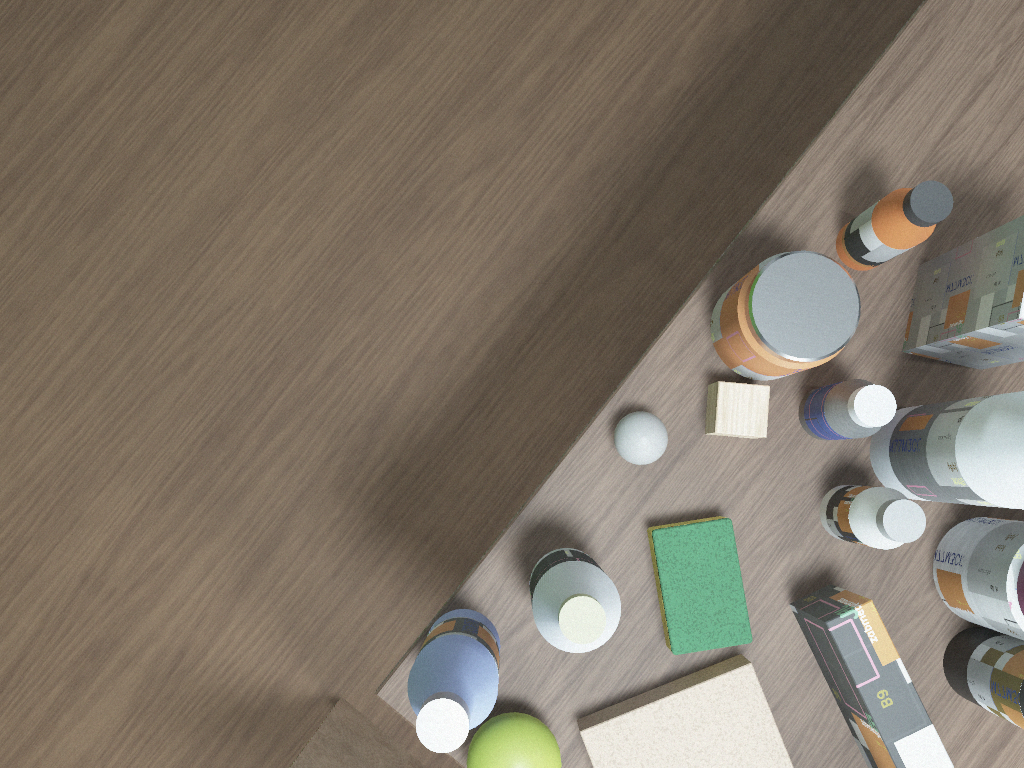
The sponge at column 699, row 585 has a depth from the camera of 74 centimetres.
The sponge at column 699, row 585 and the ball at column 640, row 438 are 12 centimetres apart.
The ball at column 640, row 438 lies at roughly 74 centimetres from the camera.
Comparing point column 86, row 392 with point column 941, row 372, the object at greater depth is point column 86, row 392.
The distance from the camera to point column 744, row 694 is 73 centimetres.
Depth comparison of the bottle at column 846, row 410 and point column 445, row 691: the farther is the bottle at column 846, row 410.
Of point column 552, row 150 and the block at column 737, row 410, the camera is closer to the block at column 737, row 410.
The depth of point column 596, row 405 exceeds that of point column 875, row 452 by 69 centimetres.
